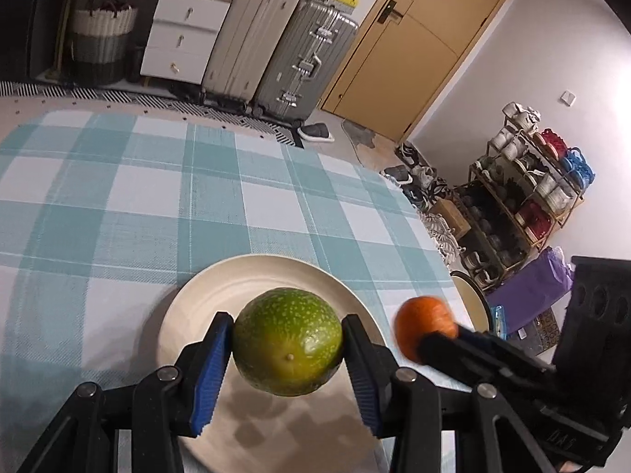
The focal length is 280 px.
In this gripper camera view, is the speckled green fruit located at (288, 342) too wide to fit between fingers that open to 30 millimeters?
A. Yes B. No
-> A
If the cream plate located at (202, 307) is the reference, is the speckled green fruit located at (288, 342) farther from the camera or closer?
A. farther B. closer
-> B
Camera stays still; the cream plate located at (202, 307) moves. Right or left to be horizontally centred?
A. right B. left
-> A
